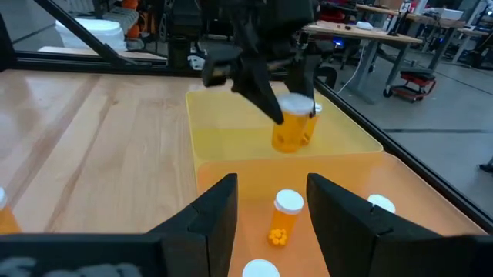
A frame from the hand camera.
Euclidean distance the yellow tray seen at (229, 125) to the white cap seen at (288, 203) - 24 centimetres
